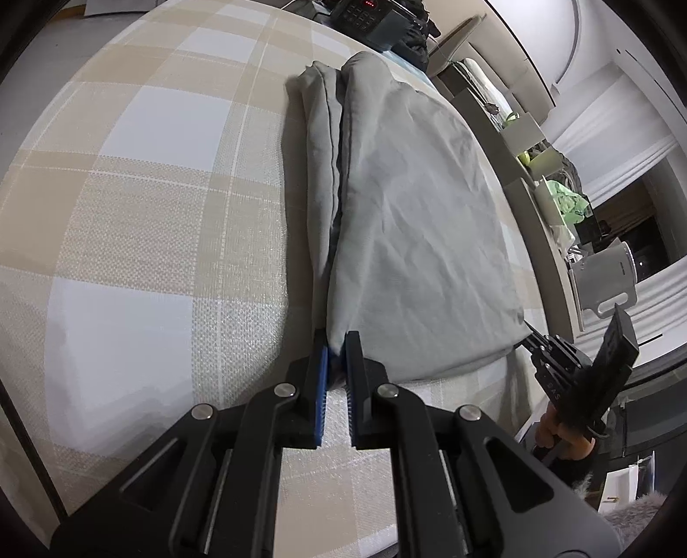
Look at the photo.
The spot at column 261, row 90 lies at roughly 0.20 m from the camera.
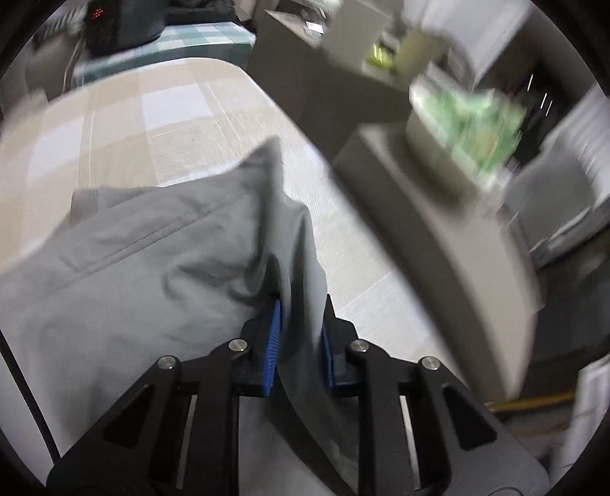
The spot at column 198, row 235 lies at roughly 0.15 m from the camera.
